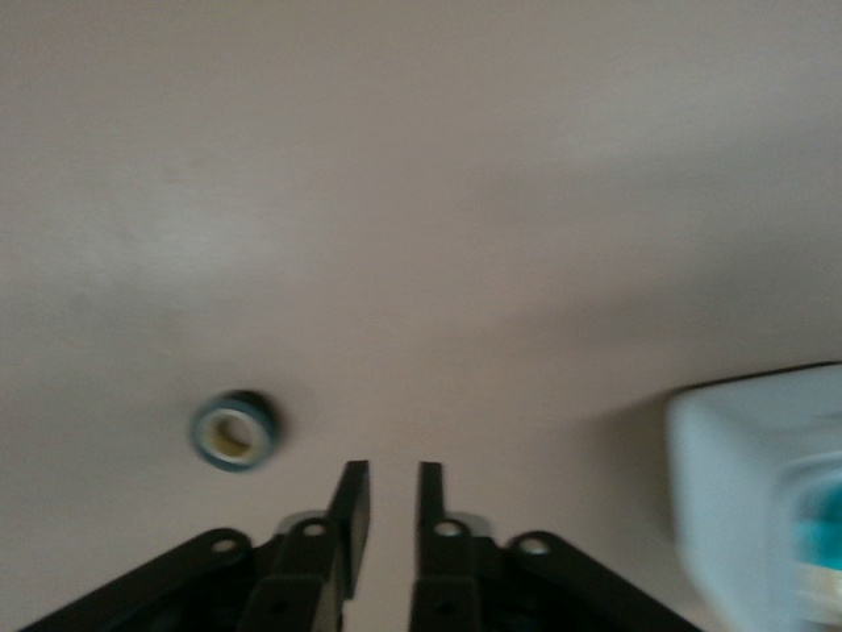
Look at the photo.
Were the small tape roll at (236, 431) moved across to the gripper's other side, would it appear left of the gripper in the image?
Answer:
no
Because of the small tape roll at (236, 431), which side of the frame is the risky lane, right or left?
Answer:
left
